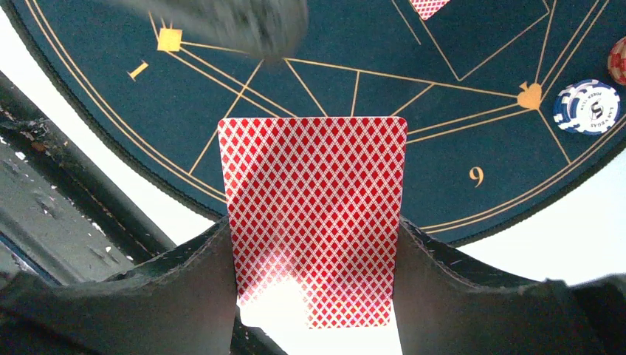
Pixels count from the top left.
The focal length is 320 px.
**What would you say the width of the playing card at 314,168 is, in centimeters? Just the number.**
6.2

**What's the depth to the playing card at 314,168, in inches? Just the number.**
4.3

